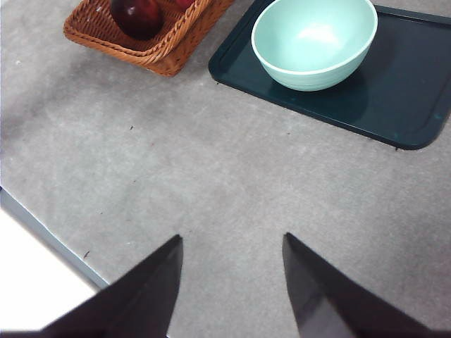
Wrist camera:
the plum @ (x=137, y=15) depth along approach from the jaw tips:
356 millimeters
horizontal and vertical gripper correction for the plum @ (x=137, y=15):
Left by 122 millimeters; up by 108 millimeters
